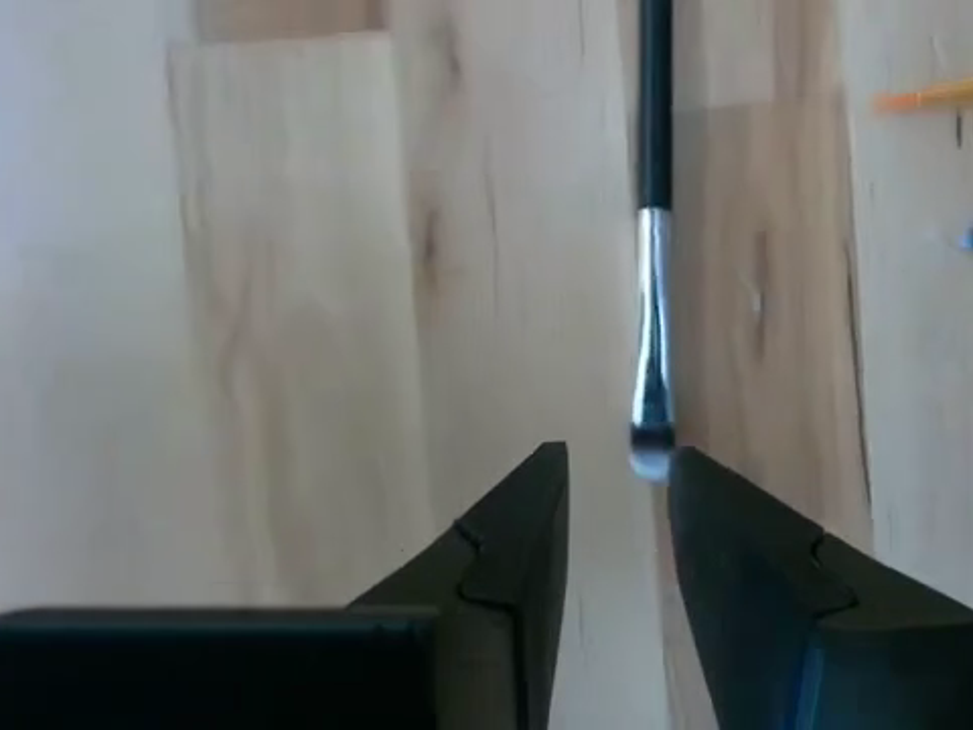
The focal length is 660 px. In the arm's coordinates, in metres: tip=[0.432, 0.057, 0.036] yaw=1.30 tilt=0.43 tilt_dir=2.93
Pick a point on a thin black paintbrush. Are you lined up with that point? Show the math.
Thin black paintbrush: pixel (653, 439)
Where the gripper would land: (624, 475)
Gap right in the picture ≈ 0.005 m
Gap up in the picture ≈ 0.007 m
Picture right, in the arm's axes = (cos(yaw), sin(yaw)) = (cos(1.30), sin(1.30)) = (0.267, 0.964)
Picture up, in the arm's axes = (-sin(yaw), cos(yaw)) = (-0.964, 0.267)
Move = gap right × picture right + gap up × picture up = 0.005 × (0.267, 0.964) + 0.007 × (-0.964, 0.267) = (-0.005, 0.007) m
New position = tip + move = (0.432, 0.057) + (-0.005, 0.007) = (0.427, 0.064) m
Distance to move = √((-0.005)² + 0.007²) = 0.009 m
Lined up (within 0.02 m)? 0.009 < 0.02, so yes
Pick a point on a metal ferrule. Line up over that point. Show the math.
Metal ferrule: pixel (653, 388)
Where the gripper would land: (624, 475)
Gap right in the picture ≈ 0.006 m
Gap up in the picture ≈ 0.016 m
Picture right, in the arm's axes = (cos(yaw), sin(yaw)) = (cos(1.30), sin(1.30)) = (0.267, 0.964)
Picture up, in the arm's axes = (-sin(yaw), cos(yaw)) = (-0.964, 0.267)
Move = gap right × picture right + gap up × picture up = 0.006 × (0.267, 0.964) + 0.016 × (-0.964, 0.267) = (-0.014, 0.010) m
New position = tip + move = (0.432, 0.057) + (-0.014, 0.010) = (0.418, 0.067) m
Distance to move = √((-0.014)² + 0.010²) = 0.017 m
Already lined up (within 0.02 m)? 0.017 < 0.02, so yes
